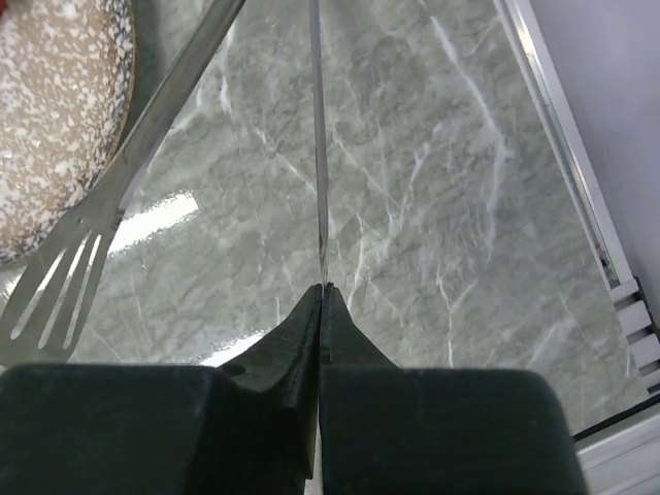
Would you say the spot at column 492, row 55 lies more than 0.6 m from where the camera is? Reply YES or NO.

NO

